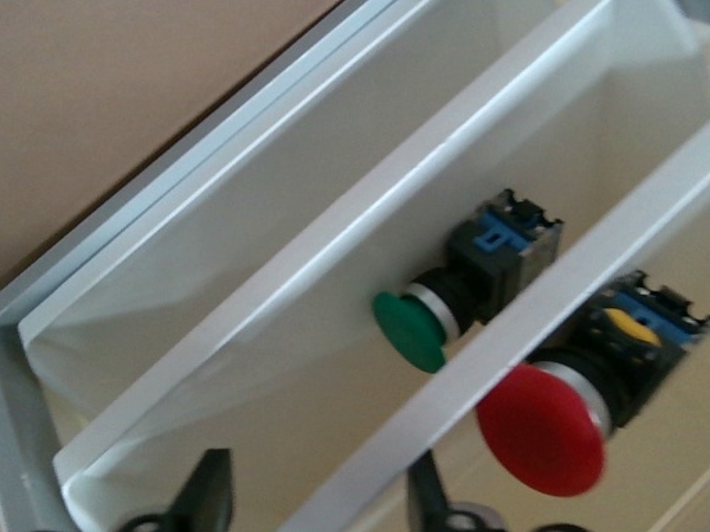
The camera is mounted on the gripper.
what depth is point (309, 100) at 21.5cm.
Which has the larger depth value, point (7, 467) or point (295, 188)? Point (295, 188).
Tell me the distance from the viewpoint to point (338, 339). 20.7cm.
what is distance of point (413, 400) to the camera 13.8cm.
Which of point (414, 214) and point (505, 40) is at the greater distance from the camera? Point (505, 40).
How far off is point (414, 214) from point (505, 40)? 11.6cm.
